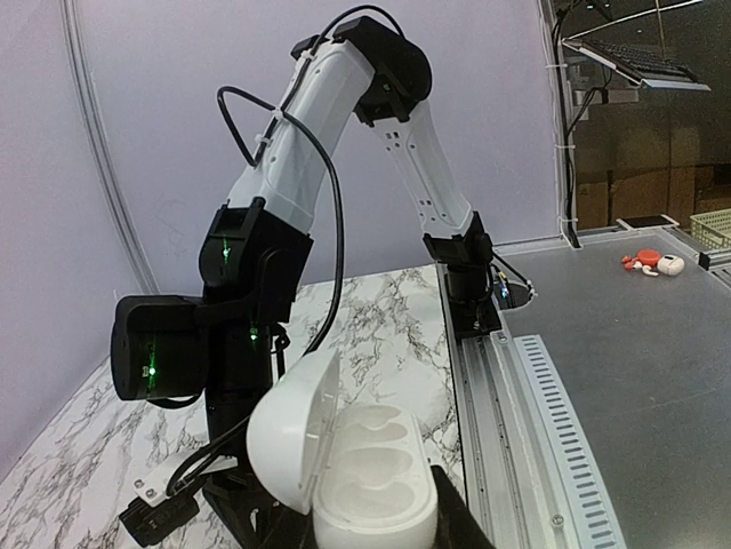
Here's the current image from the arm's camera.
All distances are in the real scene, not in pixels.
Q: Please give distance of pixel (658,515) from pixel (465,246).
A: As the crow flies, pixel (658,515) to pixel (465,246) is 0.391 m.
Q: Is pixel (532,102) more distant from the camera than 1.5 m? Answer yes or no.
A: No
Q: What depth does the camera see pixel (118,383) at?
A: The camera is separated from pixel (118,383) by 0.216 m.
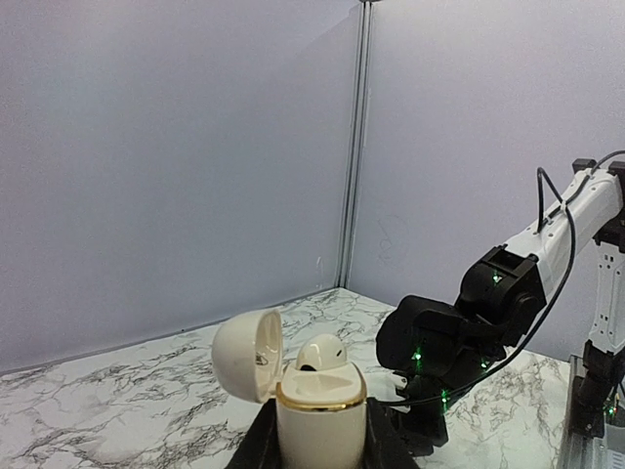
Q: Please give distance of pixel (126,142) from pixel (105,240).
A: As the crow flies, pixel (126,142) to pixel (105,240) is 0.183 m.
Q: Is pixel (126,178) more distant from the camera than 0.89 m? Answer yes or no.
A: No
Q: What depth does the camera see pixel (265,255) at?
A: The camera is separated from pixel (265,255) by 0.817 m.
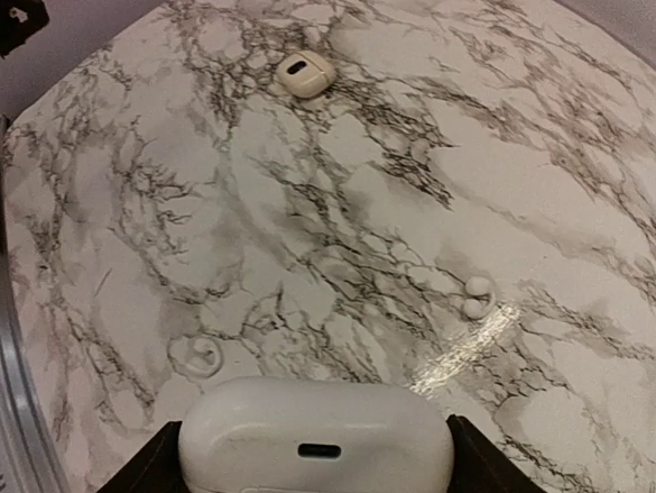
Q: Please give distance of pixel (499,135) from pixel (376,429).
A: As the crow flies, pixel (499,135) to pixel (376,429) is 0.281 m.
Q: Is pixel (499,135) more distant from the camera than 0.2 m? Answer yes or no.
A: Yes
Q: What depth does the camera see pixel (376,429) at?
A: The camera is separated from pixel (376,429) by 0.075 m.
